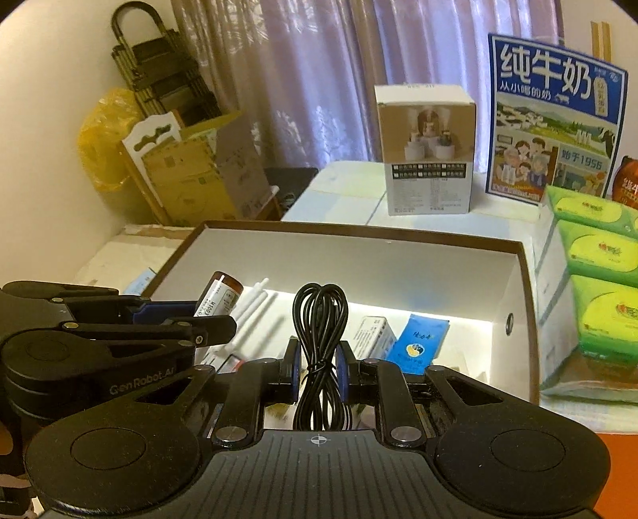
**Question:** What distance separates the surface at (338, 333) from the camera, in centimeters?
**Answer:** 14.7 cm.

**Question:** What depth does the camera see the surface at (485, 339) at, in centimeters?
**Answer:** 27.9 cm.

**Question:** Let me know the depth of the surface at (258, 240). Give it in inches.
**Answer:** 12.8 in.

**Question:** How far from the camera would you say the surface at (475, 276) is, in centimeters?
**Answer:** 25.2 cm.

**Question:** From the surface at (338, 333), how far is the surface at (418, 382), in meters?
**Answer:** 0.065 m.

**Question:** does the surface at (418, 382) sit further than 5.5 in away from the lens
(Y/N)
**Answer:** N.

